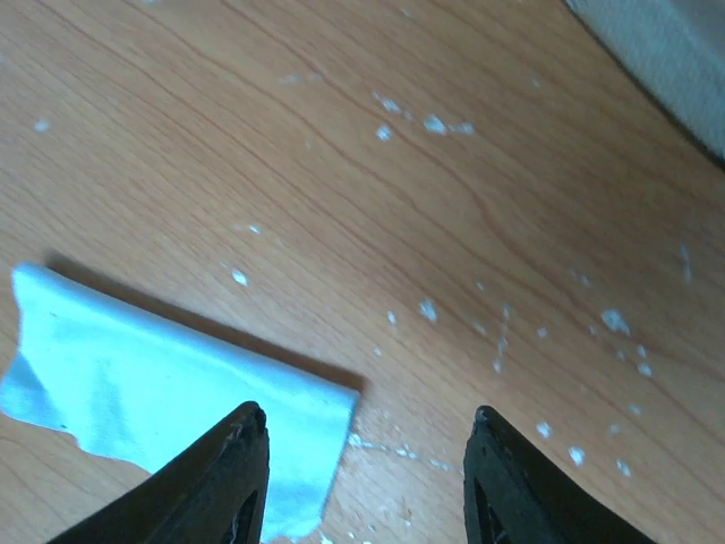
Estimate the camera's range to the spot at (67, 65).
170 millimeters

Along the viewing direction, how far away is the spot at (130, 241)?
168 millimeters

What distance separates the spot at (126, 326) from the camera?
162 millimeters

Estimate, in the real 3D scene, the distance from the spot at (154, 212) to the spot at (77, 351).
66 millimeters

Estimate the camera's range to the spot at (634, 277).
131 millimeters

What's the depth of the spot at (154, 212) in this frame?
165 millimeters

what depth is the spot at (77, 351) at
175 millimeters

